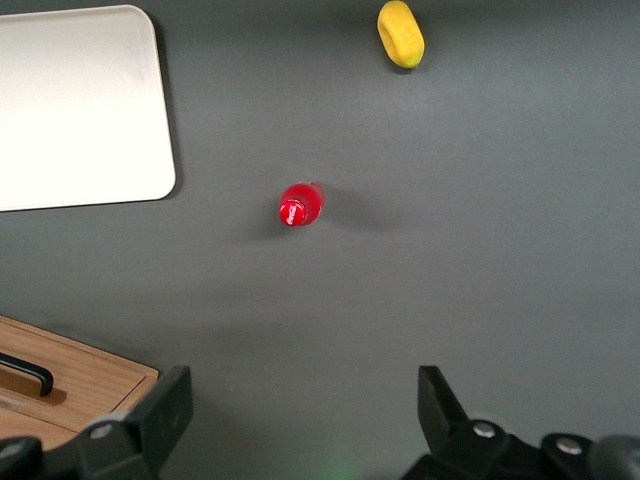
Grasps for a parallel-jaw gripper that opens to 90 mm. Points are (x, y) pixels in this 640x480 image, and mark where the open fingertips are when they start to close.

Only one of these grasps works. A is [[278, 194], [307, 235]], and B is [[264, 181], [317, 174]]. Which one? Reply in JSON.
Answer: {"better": "A", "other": "misses"}

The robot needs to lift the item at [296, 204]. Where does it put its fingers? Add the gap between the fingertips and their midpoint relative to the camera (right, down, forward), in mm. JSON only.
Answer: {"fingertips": [[271, 211], [322, 201]], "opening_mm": 62, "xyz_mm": [-32, -40, 450]}

